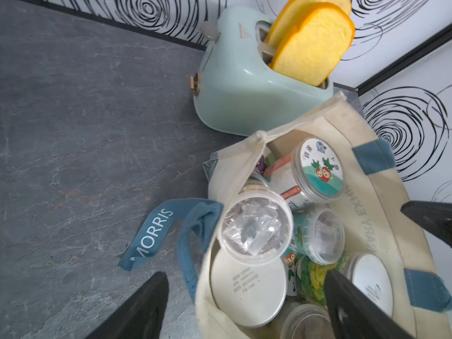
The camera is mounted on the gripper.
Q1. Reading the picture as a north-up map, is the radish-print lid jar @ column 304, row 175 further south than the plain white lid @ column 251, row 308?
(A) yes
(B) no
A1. B

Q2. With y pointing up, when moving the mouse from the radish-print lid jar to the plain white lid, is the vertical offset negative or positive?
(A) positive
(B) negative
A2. B

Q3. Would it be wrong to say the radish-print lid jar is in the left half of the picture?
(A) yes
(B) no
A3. A

